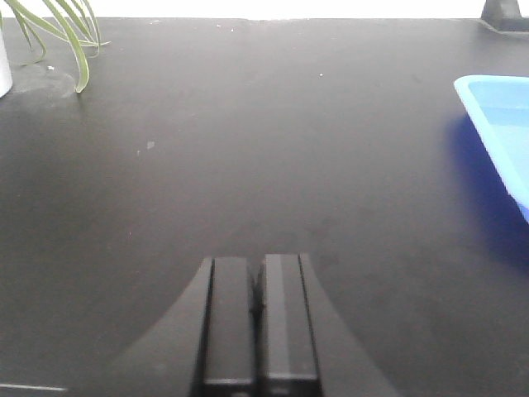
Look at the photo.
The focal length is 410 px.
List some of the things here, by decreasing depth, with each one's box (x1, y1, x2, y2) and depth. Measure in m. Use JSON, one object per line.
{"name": "light blue plastic tray", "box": [455, 75, 529, 222], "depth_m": 0.468}
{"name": "black plastic object", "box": [203, 258, 255, 397], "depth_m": 0.079}
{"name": "black plastic object", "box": [259, 255, 321, 397], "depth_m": 0.076}

